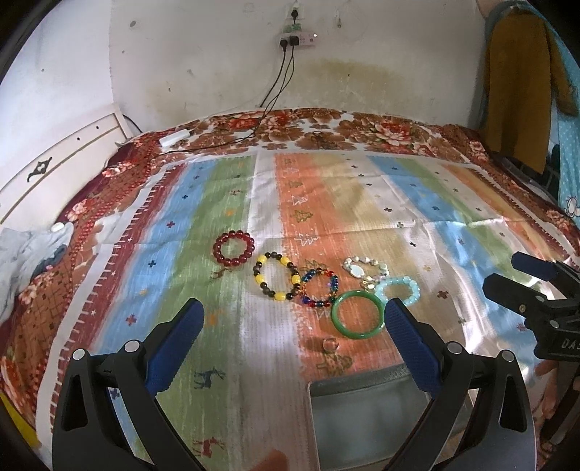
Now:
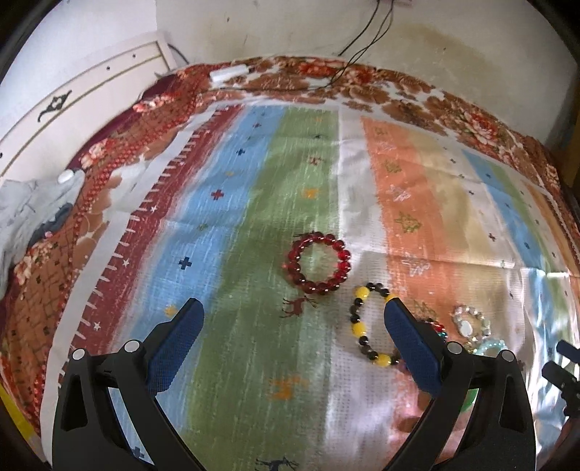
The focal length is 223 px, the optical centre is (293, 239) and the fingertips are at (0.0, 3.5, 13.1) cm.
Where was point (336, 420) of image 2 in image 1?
[249, 337]
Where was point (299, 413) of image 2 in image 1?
[222, 333]
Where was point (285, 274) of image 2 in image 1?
[212, 258]
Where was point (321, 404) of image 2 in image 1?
[236, 326]
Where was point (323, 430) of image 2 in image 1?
[239, 343]
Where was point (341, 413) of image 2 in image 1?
[251, 332]
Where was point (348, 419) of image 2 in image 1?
[258, 336]
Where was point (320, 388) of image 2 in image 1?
[235, 315]
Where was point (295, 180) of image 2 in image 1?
[220, 206]
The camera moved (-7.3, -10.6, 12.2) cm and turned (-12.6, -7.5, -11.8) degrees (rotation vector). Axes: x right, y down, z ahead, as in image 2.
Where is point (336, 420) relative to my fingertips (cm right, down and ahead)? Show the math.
In image 1: (249, 337)
Lens distortion: too large to triangulate
Depth by eye ≈ 14.3 cm
Right of the camera ≈ 3.7 cm
Down from the camera ≈ 15.7 cm
From the fingertips = (right, down, depth) − fingertips = (3.7, 15.7, 14.3) − (0.0, 3.5, 13.1) = (3.7, 12.2, 1.2) cm
Between the fingers? no
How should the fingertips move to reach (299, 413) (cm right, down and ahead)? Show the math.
In image 1: (222, 333)
Lens distortion: too large to triangulate
Depth by eye ≈ 14.7 cm
Right of the camera ≈ 0.5 cm
Down from the camera ≈ 14.8 cm
From the fingertips = (right, down, depth) − fingertips = (0.5, 14.8, 14.7) − (0.0, 3.5, 13.1) = (0.5, 11.3, 1.6) cm
Between the fingers? no
